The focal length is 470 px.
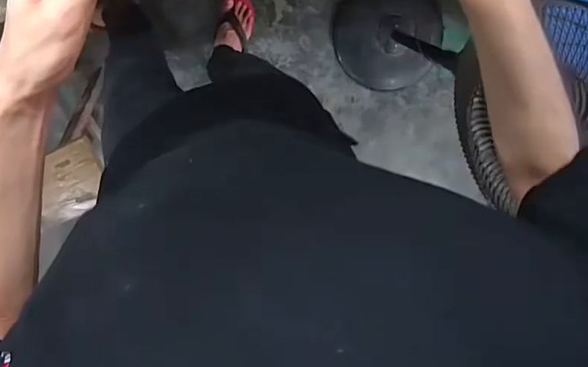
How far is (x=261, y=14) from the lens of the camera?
53.58 inches

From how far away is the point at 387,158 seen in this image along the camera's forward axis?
1.69 meters

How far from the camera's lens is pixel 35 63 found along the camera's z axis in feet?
0.76

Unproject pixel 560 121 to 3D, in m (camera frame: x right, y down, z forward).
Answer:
(0.205, -0.039, 0.309)

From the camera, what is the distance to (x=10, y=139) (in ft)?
0.89

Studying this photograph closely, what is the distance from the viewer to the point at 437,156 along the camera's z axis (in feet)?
5.68

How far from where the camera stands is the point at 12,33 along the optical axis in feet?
0.72

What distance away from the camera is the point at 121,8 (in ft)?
3.92

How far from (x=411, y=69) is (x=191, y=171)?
1360 millimetres

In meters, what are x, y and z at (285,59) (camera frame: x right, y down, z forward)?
(-0.023, -0.390, 1.439)

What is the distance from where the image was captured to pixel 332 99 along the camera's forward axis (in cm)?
154.5

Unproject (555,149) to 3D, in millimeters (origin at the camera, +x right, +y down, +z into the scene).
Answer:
(208, -19, 325)

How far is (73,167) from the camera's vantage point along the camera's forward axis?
1005mm
